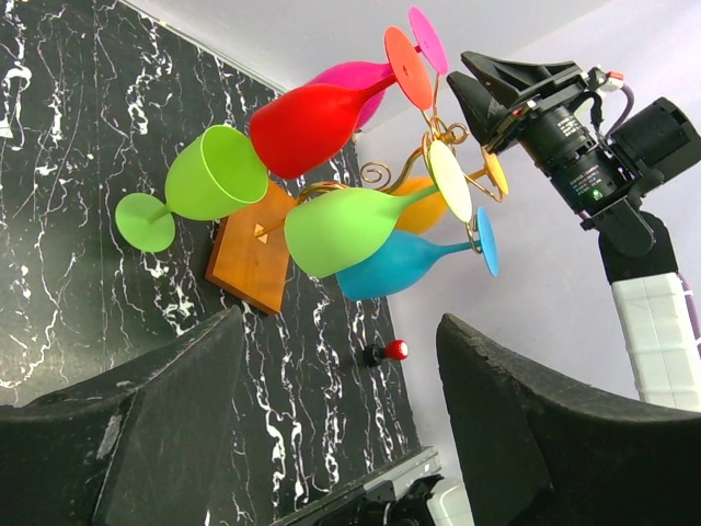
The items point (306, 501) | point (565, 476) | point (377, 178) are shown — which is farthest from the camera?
point (377, 178)

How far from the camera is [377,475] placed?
0.715 meters

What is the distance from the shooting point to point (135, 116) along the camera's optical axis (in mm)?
542

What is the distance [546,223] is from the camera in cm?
78.3

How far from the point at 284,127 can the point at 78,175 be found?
23.7 centimetres

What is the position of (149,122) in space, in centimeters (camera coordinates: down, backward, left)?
(-18.8, -55.7, 25.2)

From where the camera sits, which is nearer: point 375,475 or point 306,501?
point 306,501

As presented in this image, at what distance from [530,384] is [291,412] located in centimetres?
56.4

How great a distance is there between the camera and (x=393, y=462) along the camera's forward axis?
0.761 m

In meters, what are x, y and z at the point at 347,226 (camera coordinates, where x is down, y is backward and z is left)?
(-0.037, -0.403, -0.005)

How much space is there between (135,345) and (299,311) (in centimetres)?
27.5

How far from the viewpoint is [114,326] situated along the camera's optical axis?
1.453 ft

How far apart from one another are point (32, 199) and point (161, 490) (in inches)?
17.30

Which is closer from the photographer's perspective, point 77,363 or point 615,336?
point 77,363

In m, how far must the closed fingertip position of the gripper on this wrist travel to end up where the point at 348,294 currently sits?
0.356

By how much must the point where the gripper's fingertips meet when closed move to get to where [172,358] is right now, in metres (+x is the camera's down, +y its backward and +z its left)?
(0.002, 0.052, 0.037)

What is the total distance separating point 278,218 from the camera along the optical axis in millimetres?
681

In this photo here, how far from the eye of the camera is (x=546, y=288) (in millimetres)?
770

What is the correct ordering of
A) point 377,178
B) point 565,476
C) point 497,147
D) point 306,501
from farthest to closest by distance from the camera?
point 377,178
point 306,501
point 497,147
point 565,476

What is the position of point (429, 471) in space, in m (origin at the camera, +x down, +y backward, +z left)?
(0.409, -0.847, -0.174)

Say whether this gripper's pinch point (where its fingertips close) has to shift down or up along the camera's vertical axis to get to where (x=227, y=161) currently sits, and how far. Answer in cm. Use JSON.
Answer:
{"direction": "up", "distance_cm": 12.8}

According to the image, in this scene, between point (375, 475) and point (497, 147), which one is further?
point (375, 475)

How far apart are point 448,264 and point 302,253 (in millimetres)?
533

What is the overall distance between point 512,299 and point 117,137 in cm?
69.4

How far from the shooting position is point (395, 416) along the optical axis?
812 mm

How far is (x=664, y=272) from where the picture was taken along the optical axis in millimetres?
398

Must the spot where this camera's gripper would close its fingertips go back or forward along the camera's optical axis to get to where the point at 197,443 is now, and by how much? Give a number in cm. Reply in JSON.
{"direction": "back", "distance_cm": 4.4}
